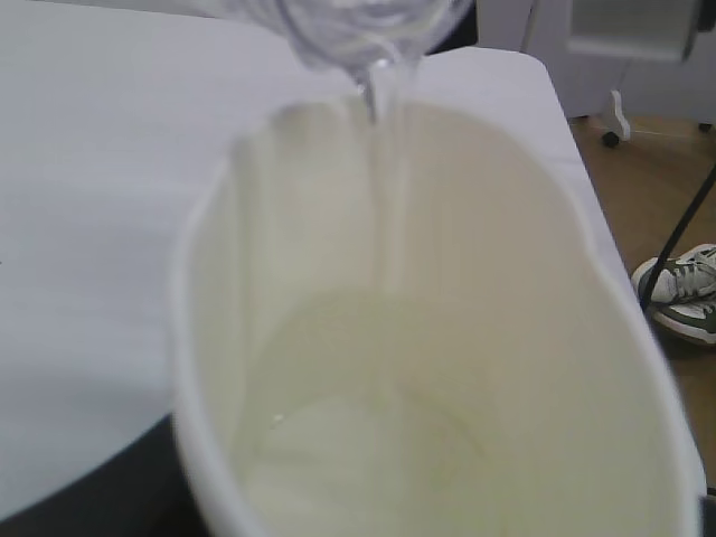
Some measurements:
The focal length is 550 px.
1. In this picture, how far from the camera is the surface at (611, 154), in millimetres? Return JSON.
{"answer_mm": 1629}
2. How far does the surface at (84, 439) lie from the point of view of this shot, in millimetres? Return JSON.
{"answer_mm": 185}
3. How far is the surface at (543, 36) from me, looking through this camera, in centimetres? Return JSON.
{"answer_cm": 154.7}
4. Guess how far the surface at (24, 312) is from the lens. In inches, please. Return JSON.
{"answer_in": 8.8}
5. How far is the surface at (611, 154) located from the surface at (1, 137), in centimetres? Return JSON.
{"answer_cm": 163.2}
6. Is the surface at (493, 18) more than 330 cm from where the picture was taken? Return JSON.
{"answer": false}
